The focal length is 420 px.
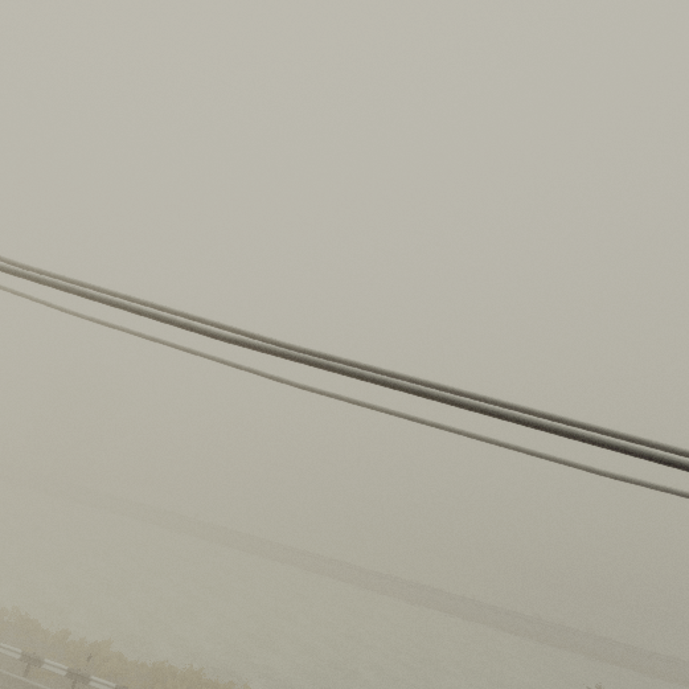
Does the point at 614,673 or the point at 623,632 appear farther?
the point at 623,632

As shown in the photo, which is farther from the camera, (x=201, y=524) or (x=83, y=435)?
(x=83, y=435)

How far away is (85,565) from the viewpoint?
30.4m

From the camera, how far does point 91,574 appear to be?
95.2ft

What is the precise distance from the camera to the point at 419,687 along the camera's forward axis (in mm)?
24603

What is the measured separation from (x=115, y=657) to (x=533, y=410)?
22.8 meters

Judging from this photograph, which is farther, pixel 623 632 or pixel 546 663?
pixel 623 632

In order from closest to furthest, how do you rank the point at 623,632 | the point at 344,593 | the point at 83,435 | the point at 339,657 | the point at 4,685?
the point at 4,685 → the point at 339,657 → the point at 344,593 → the point at 623,632 → the point at 83,435

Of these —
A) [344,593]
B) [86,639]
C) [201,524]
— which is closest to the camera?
[86,639]

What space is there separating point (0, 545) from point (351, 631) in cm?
2586

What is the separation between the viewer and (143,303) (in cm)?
524

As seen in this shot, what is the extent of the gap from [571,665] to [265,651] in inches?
1026

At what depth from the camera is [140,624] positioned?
23691mm

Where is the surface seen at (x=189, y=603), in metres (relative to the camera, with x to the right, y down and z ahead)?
(-10.44, 17.43, 28.43)
